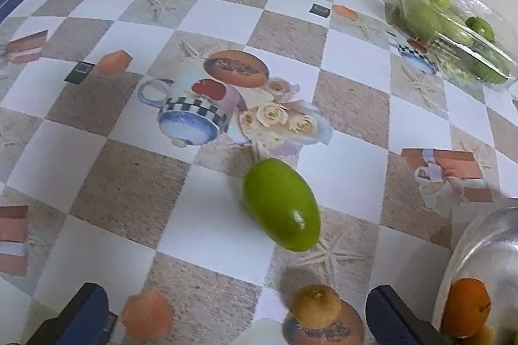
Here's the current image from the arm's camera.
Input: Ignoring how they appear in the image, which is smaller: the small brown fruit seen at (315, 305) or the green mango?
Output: the small brown fruit
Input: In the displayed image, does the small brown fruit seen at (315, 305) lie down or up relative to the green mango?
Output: down
